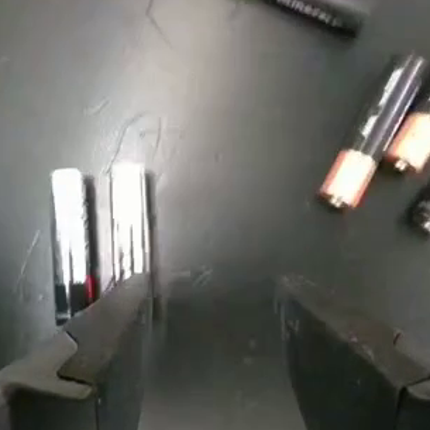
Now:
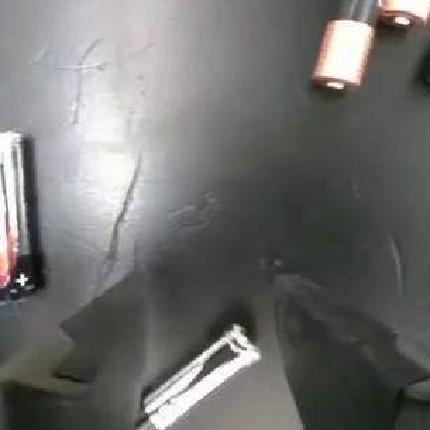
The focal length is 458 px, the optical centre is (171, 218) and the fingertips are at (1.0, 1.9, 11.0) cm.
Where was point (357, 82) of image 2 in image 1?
[353, 205]
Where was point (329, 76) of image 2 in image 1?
[332, 194]
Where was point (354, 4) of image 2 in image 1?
[365, 142]
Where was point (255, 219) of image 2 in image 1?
[242, 299]
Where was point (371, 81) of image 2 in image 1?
[365, 207]
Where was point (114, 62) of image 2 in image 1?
[155, 133]
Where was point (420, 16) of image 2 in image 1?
[415, 166]
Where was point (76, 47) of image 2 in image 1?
[125, 112]
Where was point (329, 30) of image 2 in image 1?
[340, 155]
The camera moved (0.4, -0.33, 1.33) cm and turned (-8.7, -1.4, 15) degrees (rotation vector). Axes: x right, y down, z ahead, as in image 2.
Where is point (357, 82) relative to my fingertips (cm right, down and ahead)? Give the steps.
Same point in image 1: (353, 205)
Lens distortion: small
With the camera's turn undone = (353, 205) rotated by (8.7, 1.4, -15) degrees = (351, 85)
Shift in x = 351 - 357 = -6 px, too small to triangulate
Depth by eye: about 10.2 cm
Right of the camera = (x - centre x) * depth / focal length = (357 - 171) * 10.2 / 458 = 4.1 cm
Down from the camera = (y - centre y) * depth / focal length = (82 - 218) * 10.2 / 458 = -3.0 cm
Offset = (right, down, depth) - fingertips = (4.1, -3.0, 10.2) - (1.0, 1.9, 11.0) = (3.1, -4.9, -0.8) cm
If I closed now, would that point be between the fingertips? no
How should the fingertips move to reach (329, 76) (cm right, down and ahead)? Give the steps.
Same point in image 1: (332, 194)
Lens distortion: small
With the camera's turn undone = (332, 194) rotated by (8.7, 1.4, -15) degrees = (328, 79)
Shift in y = 79 - 76 = 3 px, too small to triangulate
Depth by eye: about 10.3 cm
Right of the camera = (x - centre x) * depth / focal length = (329 - 171) * 10.3 / 458 = 3.6 cm
Down from the camera = (y - centre y) * depth / focal length = (76 - 218) * 10.3 / 458 = -3.2 cm
Offset = (right, down, depth) - fingertips = (3.6, -3.2, 10.3) - (1.0, 1.9, 11.0) = (2.6, -5.1, -0.7) cm
If I closed now, would that point be between the fingertips? no
